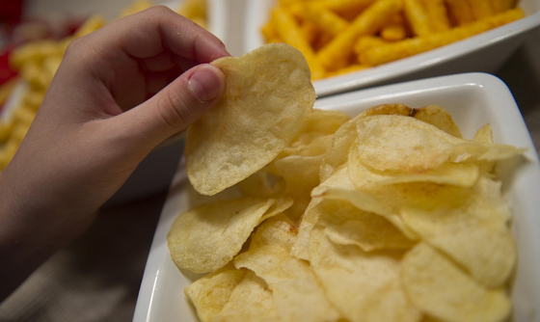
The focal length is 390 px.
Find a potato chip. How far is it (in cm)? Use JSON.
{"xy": [417, 145], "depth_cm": 14.2}
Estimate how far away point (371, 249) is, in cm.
13.5
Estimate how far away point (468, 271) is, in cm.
12.4
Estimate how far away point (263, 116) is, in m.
0.168
